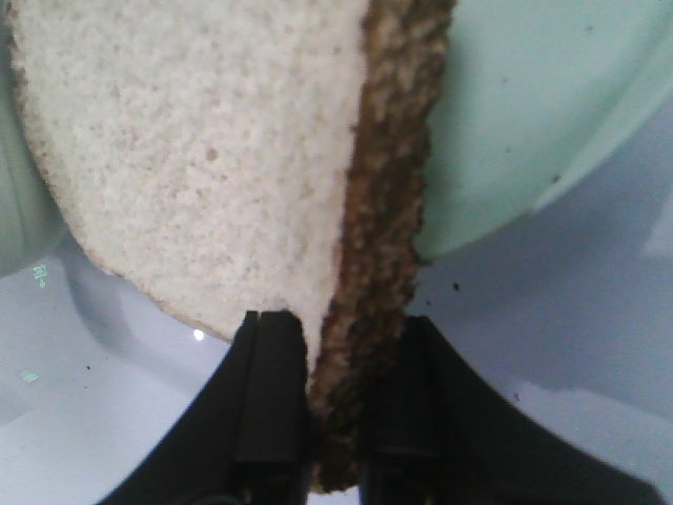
Q: What distance separates the point at (393, 184) from the camera?
A) 322 mm
B) 74 mm
C) 155 mm
A: B
Q: What distance separates the point at (249, 48) from the camera?
A) 194 mm
B) 98 mm
A: B
Q: What distance separates the point at (519, 466) from the camera?
A) 15 mm
B) 140 mm
C) 32 mm
D) 67 mm
A: D
Q: What distance separates the point at (229, 206) from the camera?
A) 186 mm
B) 292 mm
C) 76 mm
D) 119 mm
A: D
Q: What distance separates the point at (340, 100) from the camera?
A) 58 mm
B) 84 mm
C) 27 mm
D) 39 mm
A: B
Q: What distance separates the point at (43, 389) from the camera?
A) 229 mm
B) 335 mm
A: B
